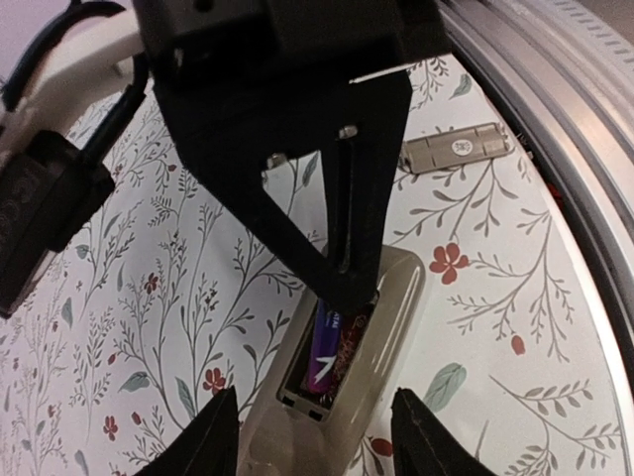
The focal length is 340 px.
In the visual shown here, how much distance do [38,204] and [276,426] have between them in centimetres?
11.3

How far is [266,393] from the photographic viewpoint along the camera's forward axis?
0.128m

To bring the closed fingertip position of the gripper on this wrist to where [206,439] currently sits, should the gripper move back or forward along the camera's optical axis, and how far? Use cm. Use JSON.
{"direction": "back", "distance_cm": 2.9}

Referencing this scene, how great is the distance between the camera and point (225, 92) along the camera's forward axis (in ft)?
0.222

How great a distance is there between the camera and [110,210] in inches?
10.79

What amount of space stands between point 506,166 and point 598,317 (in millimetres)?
89

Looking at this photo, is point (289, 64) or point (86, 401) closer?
point (289, 64)

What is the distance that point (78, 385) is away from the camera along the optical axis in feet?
0.644

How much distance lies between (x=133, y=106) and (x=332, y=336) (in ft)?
0.333

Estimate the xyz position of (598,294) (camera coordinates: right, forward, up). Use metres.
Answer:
(0.135, 0.119, -0.029)

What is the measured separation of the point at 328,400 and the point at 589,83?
236 mm

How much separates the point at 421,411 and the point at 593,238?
0.127m

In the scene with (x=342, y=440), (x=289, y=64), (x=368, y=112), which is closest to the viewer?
(x=289, y=64)

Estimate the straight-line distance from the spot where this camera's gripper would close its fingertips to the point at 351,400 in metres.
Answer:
0.028

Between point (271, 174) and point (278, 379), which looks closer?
point (278, 379)

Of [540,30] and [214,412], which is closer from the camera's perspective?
[214,412]

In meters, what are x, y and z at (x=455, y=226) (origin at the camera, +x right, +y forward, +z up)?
(0.067, 0.152, 0.003)

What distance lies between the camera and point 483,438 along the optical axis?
4.17 inches

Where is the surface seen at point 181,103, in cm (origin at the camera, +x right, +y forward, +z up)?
(-2.9, 6.7, 2.8)

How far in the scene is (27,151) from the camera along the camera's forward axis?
0.206ft

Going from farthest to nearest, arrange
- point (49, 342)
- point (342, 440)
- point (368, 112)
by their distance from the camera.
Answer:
1. point (49, 342)
2. point (342, 440)
3. point (368, 112)

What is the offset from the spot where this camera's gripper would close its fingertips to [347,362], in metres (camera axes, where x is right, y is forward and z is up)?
(0.012, 0.029, 0.003)

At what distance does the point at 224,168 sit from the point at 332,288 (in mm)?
55

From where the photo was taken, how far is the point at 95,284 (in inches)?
9.29

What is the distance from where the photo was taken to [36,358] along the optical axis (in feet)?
0.760

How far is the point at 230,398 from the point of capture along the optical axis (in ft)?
0.285

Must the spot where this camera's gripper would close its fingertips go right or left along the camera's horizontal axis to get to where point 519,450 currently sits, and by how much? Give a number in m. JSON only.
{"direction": "right", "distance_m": 0.081}
